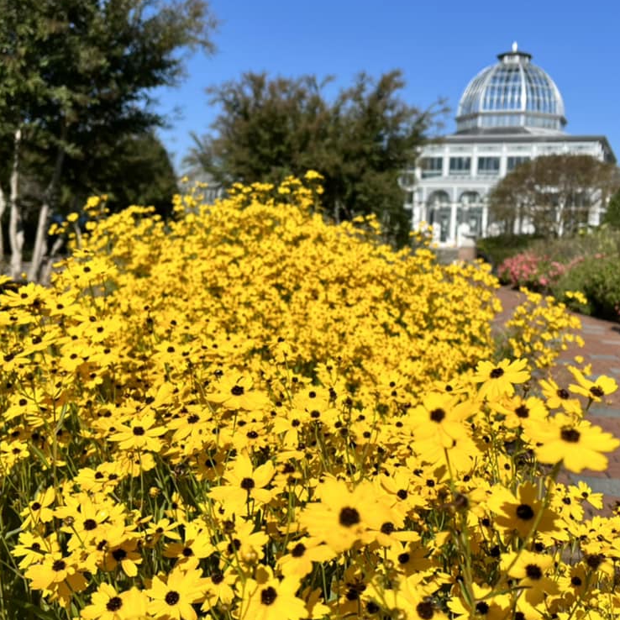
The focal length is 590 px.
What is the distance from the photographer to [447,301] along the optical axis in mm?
5316

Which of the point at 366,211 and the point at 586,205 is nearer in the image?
the point at 366,211

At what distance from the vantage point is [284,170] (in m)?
15.9

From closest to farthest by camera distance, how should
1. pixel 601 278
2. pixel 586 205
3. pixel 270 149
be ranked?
pixel 601 278
pixel 270 149
pixel 586 205

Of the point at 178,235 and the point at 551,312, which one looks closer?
the point at 551,312

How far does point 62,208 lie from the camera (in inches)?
776

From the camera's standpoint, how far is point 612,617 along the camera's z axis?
4.76 ft

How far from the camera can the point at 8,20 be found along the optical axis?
11.8m

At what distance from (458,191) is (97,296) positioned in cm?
6115

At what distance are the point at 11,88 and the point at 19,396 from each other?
38.9 ft

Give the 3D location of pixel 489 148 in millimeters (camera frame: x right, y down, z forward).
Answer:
(17970, -16265, 60899)

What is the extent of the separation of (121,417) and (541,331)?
4310 mm

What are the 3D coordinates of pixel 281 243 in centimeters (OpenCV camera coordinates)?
(-27, -61, 543)

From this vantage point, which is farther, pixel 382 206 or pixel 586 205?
pixel 586 205

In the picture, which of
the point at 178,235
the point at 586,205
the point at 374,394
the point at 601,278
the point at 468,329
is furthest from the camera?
the point at 586,205

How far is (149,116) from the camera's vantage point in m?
14.5

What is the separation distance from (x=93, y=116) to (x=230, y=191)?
26.8 ft

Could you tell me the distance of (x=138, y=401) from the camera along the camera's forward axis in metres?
2.14

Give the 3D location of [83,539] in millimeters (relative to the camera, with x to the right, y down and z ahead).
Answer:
(-521, 528, 1329)

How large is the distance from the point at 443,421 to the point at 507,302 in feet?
45.5

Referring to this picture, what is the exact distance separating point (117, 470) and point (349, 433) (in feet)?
2.29

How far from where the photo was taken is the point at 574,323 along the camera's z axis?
502cm

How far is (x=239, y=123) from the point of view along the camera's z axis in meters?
16.8
